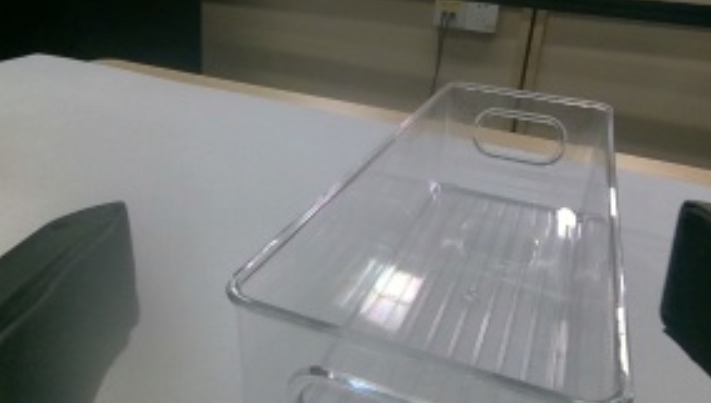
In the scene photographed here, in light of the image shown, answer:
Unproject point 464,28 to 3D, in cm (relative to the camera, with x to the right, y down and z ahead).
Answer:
(30.0, -47.5, 148.0)

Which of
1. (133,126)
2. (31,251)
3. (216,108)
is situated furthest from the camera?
(216,108)

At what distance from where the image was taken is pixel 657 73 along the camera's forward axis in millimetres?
1381

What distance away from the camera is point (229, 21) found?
1764 millimetres

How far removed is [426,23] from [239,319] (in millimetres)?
1500

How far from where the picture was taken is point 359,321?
24.8cm

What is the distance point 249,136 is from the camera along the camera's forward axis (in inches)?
17.50

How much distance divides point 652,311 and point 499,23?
4.375 ft

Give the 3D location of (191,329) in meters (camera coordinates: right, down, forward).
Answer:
(-0.072, 0.056, 0.239)

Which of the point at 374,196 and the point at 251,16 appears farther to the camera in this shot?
the point at 251,16

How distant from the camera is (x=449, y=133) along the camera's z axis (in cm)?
36.2

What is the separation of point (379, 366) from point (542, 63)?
4.905ft

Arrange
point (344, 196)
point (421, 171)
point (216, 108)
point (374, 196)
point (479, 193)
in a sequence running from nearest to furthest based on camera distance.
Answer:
point (344, 196)
point (374, 196)
point (421, 171)
point (479, 193)
point (216, 108)

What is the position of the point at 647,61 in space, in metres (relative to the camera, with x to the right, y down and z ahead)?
(0.745, -0.358, 1.377)

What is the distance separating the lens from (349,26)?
1.617 metres

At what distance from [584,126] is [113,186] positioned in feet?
0.988

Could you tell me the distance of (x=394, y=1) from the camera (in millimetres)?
1534

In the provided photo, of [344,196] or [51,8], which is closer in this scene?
[344,196]

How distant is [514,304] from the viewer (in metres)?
0.265

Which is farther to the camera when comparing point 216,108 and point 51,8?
point 51,8

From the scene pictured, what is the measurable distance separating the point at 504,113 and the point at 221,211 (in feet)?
0.618

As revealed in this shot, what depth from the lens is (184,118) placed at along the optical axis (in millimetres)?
473

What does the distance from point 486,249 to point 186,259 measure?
16.4 cm
